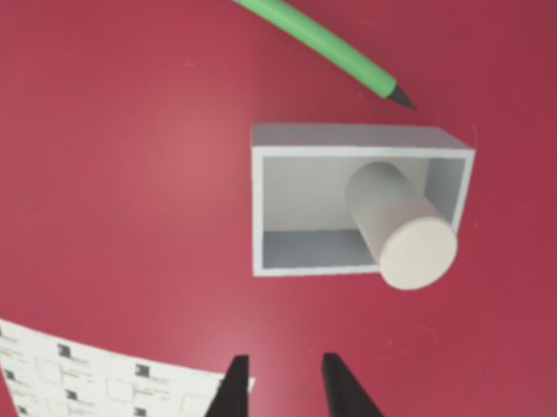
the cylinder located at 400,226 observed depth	5.2 in
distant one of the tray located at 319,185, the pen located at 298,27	the tray
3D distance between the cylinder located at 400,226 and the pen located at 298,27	3.5 in
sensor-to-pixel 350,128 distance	6.7 in
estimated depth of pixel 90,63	6.0 in
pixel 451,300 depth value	9.3 in
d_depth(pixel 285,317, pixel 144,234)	1.3 in
